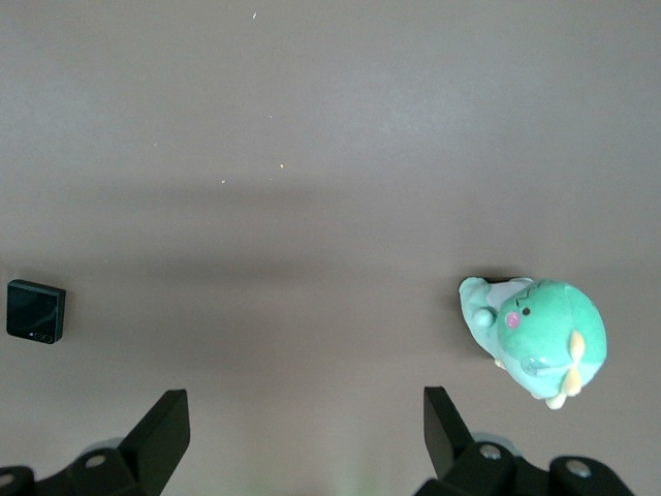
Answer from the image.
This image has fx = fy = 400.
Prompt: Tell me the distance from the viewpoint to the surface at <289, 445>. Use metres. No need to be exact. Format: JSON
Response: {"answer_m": 0.63}

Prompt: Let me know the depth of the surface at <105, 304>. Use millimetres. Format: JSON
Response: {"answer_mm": 577}

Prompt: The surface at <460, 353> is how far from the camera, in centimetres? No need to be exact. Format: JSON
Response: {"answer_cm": 58}

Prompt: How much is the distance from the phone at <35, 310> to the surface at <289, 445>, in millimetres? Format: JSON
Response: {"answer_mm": 426}

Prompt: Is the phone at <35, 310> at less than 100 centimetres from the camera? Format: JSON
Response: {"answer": true}

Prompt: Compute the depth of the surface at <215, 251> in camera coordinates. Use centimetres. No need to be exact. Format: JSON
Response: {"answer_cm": 55}

